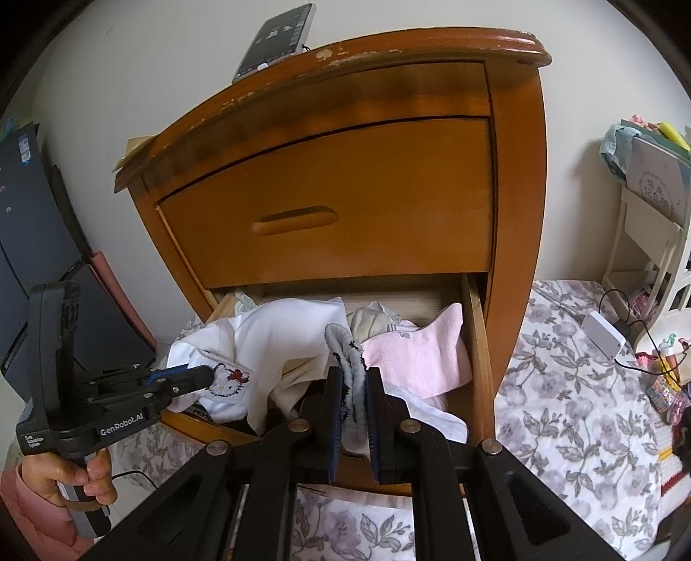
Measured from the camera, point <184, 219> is 275 millimetres away.
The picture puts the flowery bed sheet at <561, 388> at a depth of 353 millimetres.
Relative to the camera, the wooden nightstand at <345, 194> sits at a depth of 221 millimetres.
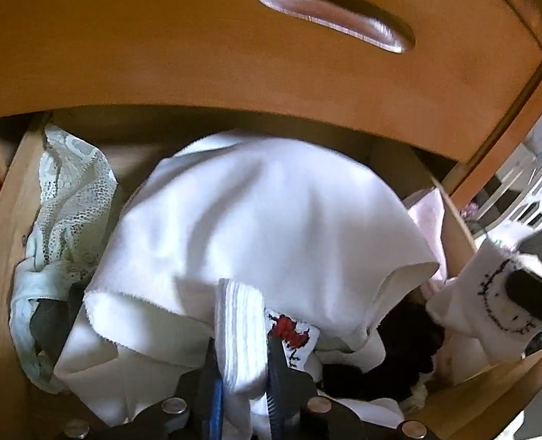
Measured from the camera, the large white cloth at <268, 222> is 138 millimetres away.
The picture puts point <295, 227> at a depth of 139 millimetres.
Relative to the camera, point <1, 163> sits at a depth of 136 millimetres.
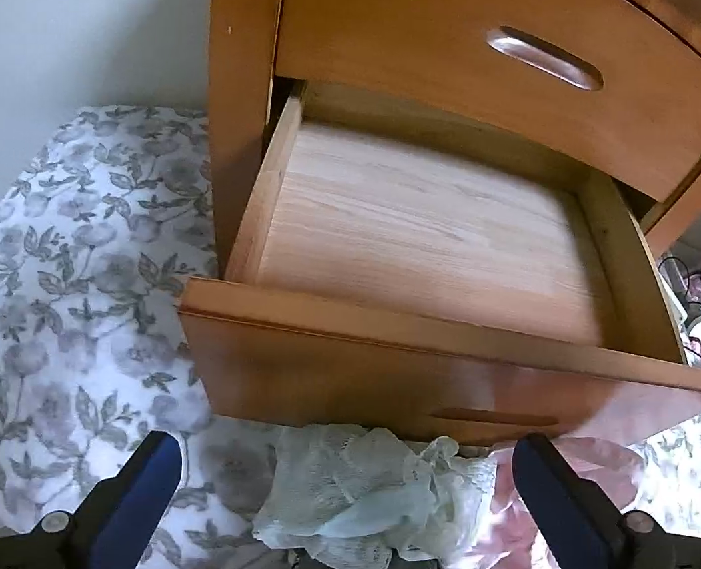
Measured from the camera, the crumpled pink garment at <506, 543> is 271 millimetres away.
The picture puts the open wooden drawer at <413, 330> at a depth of 174 millimetres.
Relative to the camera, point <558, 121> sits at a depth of 277 millimetres.
